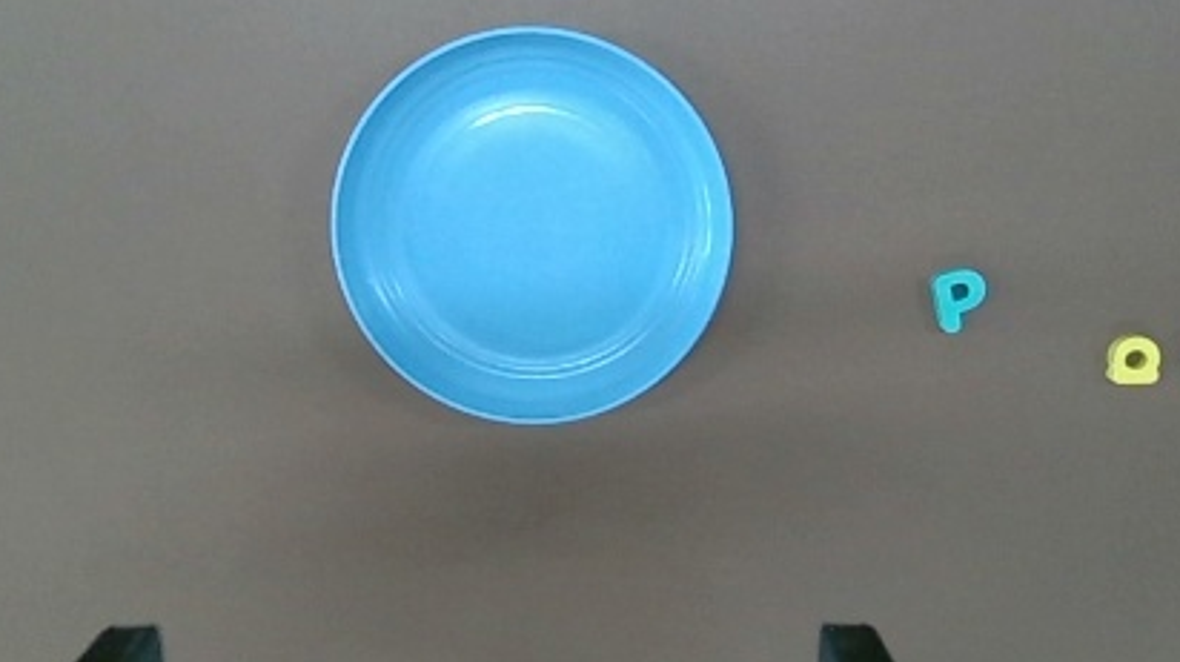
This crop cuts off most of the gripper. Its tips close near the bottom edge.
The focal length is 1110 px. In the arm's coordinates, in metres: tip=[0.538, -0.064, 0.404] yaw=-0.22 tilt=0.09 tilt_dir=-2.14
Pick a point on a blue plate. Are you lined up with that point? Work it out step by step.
Blue plate: pixel (534, 204)
Going straight down, the gripper lands at: (570, 213)
Error right in the picture: about -0.019 m
Error up in the picture: about 0.005 m
Picture right, in the arm's axes = (cos(yaw), sin(yaw)) = (cos(-0.22), sin(-0.22)) = (0.976, -0.218)
Picture up, in the arm's axes = (-sin(yaw), cos(yaw)) = (0.218, 0.976)
Move = error right * picture right + error up * picture up = -0.019 * (0.976, -0.218) + 0.005 * (0.218, 0.976) = (-0.017, 0.009) m
New position = tip + move = (0.538, -0.064) + (-0.017, 0.009) = (0.521, -0.055) m
Length of the move = sqrt((-0.017)^2 + 0.009^2) = 0.019 m
Lined up (within 0.02 m)? 0.019 < 0.02, so yes
